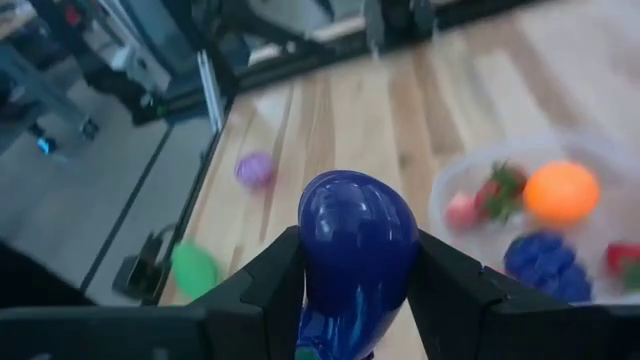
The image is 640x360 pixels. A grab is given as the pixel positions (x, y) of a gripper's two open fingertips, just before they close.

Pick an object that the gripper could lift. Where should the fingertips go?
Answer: [[477, 178], [523, 228]]

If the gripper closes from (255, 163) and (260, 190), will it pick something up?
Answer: Yes

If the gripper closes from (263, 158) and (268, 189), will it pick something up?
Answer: Yes

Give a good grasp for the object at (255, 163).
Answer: [[241, 198], [275, 153]]

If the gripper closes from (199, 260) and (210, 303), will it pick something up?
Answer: No

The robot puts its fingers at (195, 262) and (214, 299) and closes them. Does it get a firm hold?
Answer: No

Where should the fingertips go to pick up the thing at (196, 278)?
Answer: [[172, 292], [232, 257]]

